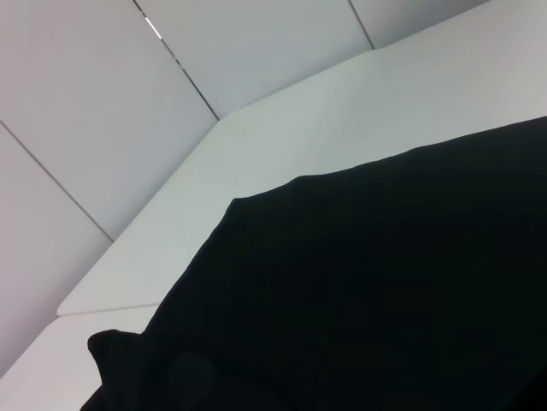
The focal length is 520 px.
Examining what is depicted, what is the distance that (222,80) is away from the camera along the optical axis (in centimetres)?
111.5

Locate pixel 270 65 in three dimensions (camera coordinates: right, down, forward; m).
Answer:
(-0.016, -0.287, 1.051)

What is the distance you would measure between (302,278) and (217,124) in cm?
73.4

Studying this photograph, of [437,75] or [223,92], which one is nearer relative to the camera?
[437,75]

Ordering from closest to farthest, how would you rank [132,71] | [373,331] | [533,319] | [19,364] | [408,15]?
[533,319] → [373,331] → [19,364] → [408,15] → [132,71]

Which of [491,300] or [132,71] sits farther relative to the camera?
[132,71]

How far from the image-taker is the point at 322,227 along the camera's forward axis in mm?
554

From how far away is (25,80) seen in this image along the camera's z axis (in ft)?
2.866

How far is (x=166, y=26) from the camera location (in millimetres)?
1073

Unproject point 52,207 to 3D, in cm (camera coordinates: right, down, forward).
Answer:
(-38.3, 0.0, 88.6)

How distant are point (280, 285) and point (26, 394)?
37.9cm

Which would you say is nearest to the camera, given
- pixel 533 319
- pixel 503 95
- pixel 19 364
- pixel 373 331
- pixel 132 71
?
pixel 533 319

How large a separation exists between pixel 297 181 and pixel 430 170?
0.679ft

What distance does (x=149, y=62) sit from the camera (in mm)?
1066

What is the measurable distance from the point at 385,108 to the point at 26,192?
23.21 inches

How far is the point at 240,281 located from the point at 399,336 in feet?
0.752

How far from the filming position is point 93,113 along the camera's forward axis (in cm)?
96.0

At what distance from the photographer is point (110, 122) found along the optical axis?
3.229ft

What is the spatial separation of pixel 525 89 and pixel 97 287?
0.645m

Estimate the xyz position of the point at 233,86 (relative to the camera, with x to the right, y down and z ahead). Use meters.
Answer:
(-0.096, -0.261, 1.116)

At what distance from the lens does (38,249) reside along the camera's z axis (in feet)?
2.833

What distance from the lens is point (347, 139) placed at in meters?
0.704

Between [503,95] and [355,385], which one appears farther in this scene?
[503,95]
